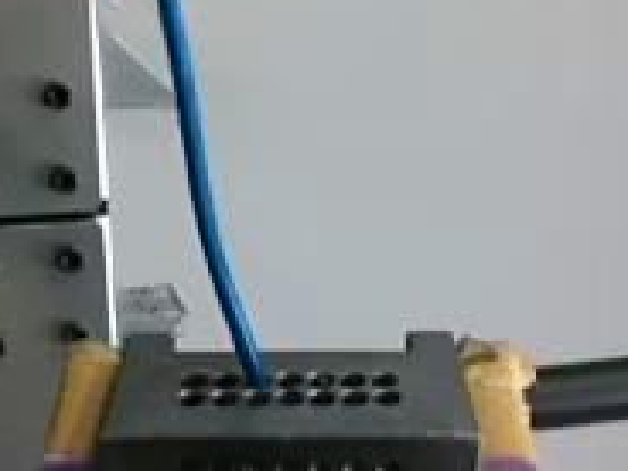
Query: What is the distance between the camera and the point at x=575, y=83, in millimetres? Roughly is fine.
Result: 1137 millimetres.
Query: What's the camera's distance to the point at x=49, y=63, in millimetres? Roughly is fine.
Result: 362 millimetres.
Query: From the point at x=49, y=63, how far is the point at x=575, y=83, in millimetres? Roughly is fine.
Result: 869 millimetres.
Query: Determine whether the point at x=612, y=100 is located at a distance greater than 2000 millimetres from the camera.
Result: No.
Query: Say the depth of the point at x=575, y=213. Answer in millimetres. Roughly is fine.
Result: 1171 millimetres.
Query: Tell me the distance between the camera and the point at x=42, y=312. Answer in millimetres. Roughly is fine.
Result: 378 millimetres.
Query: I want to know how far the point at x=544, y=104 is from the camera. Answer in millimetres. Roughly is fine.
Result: 1130 millimetres.
